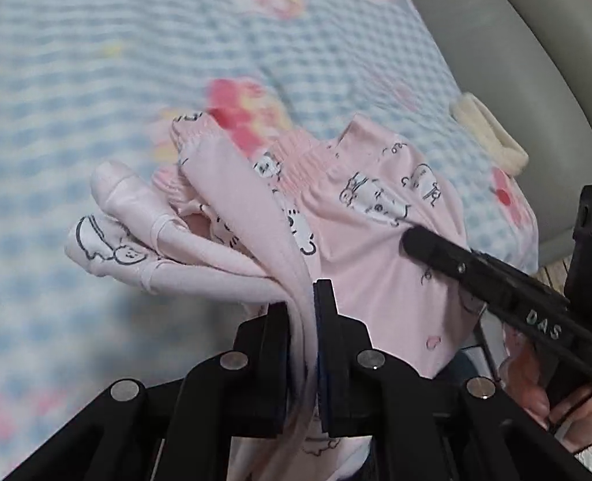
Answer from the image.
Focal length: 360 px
Between the spot at (42, 247) and the blue-checked bedspread @ (77, 76), the more distant from the lens is the blue-checked bedspread @ (77, 76).
The spot at (79, 399) lies at roughly 15.9cm from the camera.
Seen from the camera, the grey padded headboard @ (480, 7) lies at a depth of 56.6cm.
Ranking the spot at (413, 99) and the spot at (75, 201) by depth, the farther comes out as the spot at (413, 99).
Looking through the camera, the cream sock @ (486, 131) is about 51.7cm away.
From the look of it, the spot at (17, 177) is 17.5cm from the camera.
Seen from the camera, the spot at (550, 81) lies at a depth of 54.6cm.
From the lens, the spot at (226, 30) is about 36.6cm away.
